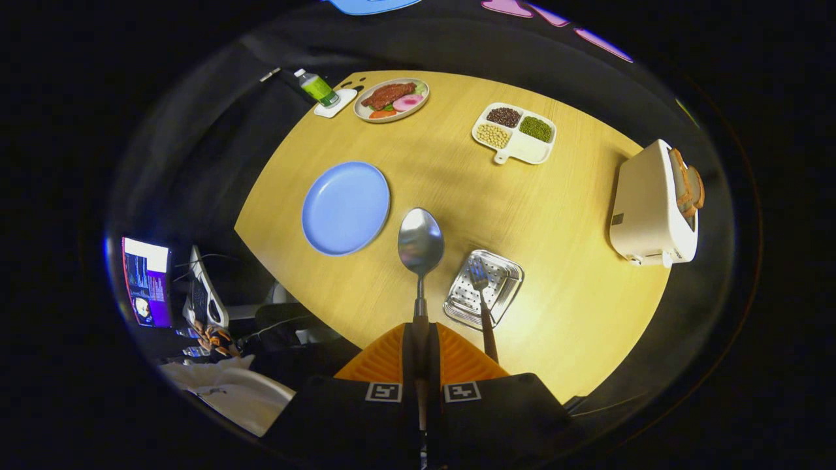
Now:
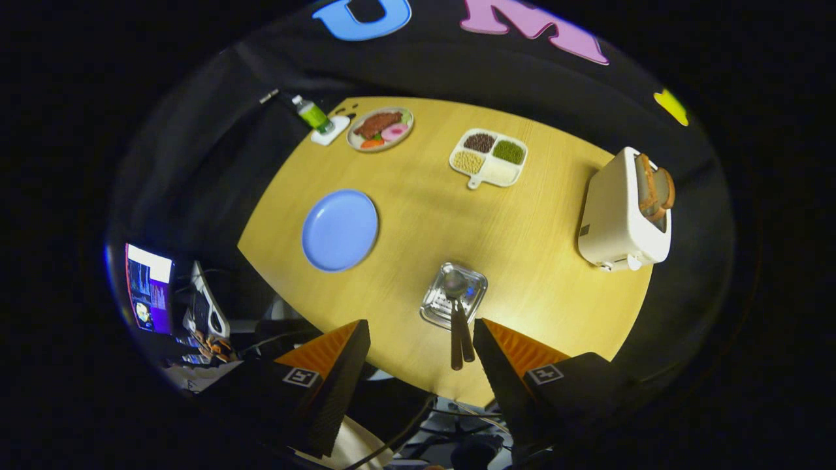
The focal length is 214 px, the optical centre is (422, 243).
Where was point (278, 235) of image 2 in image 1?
[277, 215]
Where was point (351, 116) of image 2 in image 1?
[359, 88]
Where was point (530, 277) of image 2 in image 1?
[559, 266]
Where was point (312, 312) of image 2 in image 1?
[313, 301]
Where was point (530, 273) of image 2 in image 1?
[560, 262]
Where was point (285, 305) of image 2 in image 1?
[285, 290]
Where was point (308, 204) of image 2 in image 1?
[311, 178]
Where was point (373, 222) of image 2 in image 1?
[385, 198]
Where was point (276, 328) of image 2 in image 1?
[277, 314]
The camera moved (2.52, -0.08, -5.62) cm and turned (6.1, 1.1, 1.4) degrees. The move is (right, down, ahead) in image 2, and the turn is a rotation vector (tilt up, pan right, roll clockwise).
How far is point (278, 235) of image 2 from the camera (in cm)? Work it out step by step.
Same point in image 1: (277, 215)
Lens distortion: too large to triangulate
Estimated depth: about 51.3 cm
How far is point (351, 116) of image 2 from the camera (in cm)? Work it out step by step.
Same point in image 1: (359, 88)
Lens distortion: too large to triangulate
Estimated depth: about 59.2 cm
